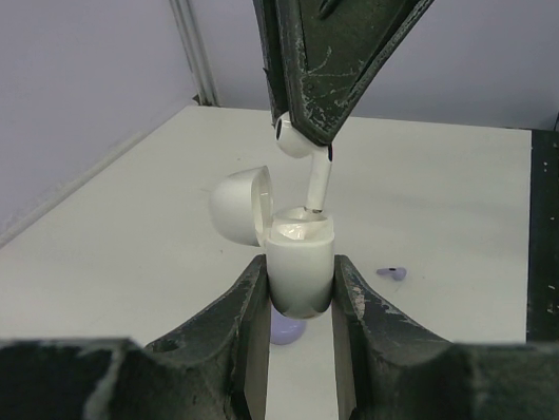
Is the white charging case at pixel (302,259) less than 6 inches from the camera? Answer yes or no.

yes

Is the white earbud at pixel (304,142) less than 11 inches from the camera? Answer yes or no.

yes

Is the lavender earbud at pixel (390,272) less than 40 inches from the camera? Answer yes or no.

yes

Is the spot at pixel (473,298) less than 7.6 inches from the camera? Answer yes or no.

no

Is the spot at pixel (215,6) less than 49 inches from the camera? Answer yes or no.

yes

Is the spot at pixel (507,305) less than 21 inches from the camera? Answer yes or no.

yes

